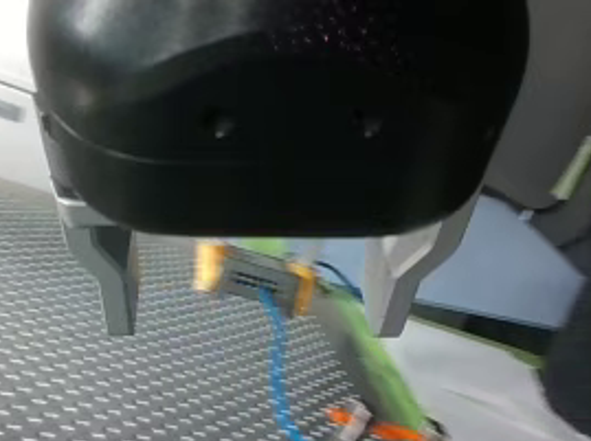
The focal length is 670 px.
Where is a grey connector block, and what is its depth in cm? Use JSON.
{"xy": [253, 270], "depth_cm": 36.5}
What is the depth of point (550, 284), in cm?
108.9
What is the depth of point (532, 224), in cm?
132.0
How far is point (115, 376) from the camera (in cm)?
48.8
